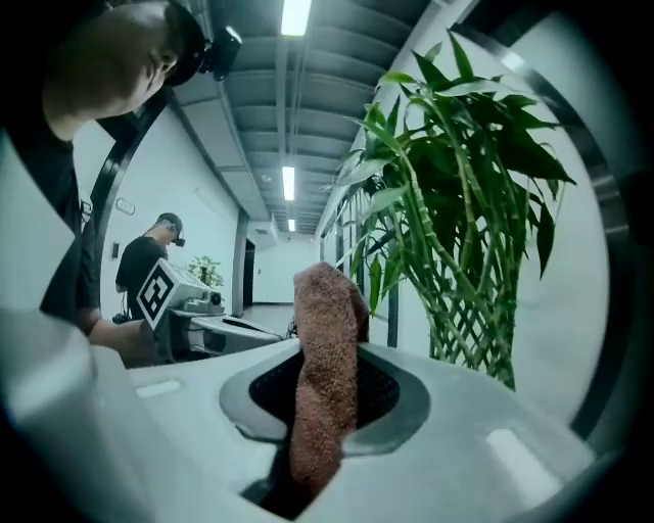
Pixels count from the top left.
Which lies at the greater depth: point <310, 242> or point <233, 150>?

point <310, 242>

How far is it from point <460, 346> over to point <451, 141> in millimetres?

393 mm

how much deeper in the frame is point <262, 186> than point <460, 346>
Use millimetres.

2850 mm

